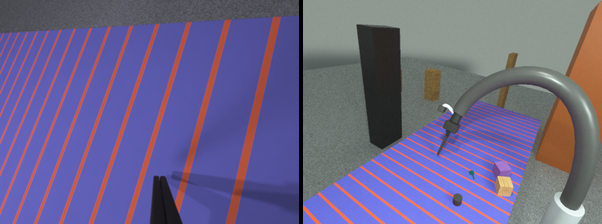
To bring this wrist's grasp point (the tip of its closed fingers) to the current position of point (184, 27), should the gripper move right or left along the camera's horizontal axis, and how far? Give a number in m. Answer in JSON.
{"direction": "right", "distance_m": 0.035}

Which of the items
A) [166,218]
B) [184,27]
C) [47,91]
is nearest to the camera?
[166,218]

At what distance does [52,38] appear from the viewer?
13.80 inches

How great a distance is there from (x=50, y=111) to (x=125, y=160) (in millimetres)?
178

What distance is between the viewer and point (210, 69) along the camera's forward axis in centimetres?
18.4

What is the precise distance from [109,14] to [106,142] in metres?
1.71

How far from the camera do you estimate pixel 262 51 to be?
166 mm

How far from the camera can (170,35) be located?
0.22 metres

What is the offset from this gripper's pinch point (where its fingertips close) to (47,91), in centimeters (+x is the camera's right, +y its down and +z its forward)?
(-20.1, -10.4, 14.8)

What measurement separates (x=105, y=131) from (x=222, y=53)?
0.572 ft

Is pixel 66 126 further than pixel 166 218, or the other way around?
pixel 66 126

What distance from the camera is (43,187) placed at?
9.78 inches

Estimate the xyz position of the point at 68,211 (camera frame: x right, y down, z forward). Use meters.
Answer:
(-0.107, 0.132, 0.217)

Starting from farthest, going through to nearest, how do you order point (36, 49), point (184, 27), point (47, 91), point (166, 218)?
point (36, 49)
point (47, 91)
point (184, 27)
point (166, 218)

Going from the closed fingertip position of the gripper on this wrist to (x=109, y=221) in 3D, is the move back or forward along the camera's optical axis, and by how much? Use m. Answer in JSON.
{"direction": "forward", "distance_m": 0.028}

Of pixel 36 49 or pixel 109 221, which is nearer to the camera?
pixel 109 221

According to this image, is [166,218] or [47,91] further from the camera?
[47,91]

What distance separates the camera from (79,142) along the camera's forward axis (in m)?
0.24

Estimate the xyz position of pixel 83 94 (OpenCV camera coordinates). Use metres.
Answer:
(-0.107, -0.027, 0.264)

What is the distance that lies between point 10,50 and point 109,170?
446 millimetres

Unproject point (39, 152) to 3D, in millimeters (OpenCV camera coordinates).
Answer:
(-183, 67, 273)

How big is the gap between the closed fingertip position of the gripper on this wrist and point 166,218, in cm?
6.6

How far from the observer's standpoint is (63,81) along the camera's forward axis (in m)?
0.29

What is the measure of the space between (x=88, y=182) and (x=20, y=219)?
0.14 m

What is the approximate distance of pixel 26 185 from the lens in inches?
10.51

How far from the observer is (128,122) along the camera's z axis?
0.699 feet

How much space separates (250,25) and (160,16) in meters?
1.30
